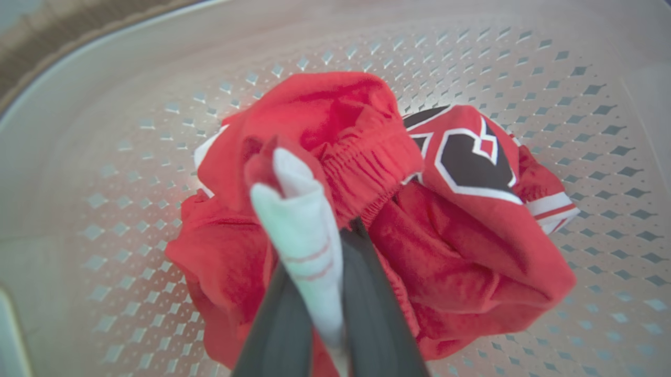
Is point <463, 71> nearer to the camera than point <131, 114>, or the other way round? Answer in a sentence.
Answer:
Point <131, 114> is closer to the camera.
the depth at point <173, 297>? Tell me briefly.
Answer:
Around 14.8 cm.
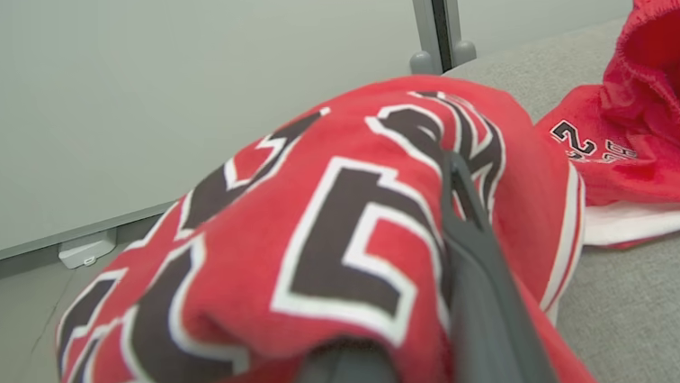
Is point <612, 60> nearer to the camera than point <161, 204>, or the other way round? Answer in a sentence.
Answer:
Point <612, 60> is closer to the camera.
the depth at point <14, 167>? Tell me briefly.
Answer:
Around 81.9 cm.
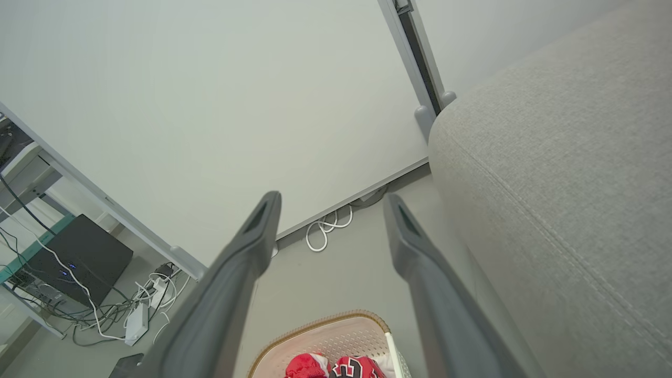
Is point <298, 344> nearer to the camera than point <571, 91>, or the other way round? Answer in a sentence.
Answer:
Point <571, 91> is closer to the camera.
the depth at the light grey upholstered seat near <566, 184>? Tell me briefly.
Answer:
Around 21.2 cm.
